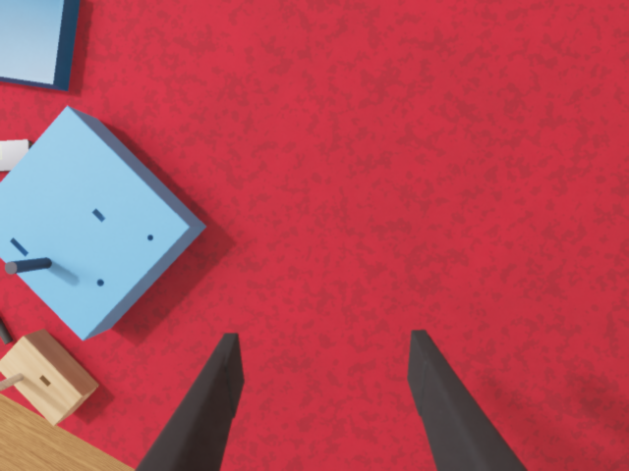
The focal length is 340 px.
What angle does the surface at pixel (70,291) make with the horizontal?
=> About 0 degrees.
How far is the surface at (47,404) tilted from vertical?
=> About 90 degrees.
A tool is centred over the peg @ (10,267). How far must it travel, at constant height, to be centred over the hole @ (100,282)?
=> About 4 cm.
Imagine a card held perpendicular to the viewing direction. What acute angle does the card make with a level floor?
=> About 5 degrees.
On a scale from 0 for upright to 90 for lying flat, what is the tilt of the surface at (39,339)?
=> About 0 degrees.
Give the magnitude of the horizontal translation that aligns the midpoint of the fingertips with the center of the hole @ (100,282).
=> About 16 cm.
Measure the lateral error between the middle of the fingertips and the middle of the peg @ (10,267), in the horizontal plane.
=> About 20 cm.
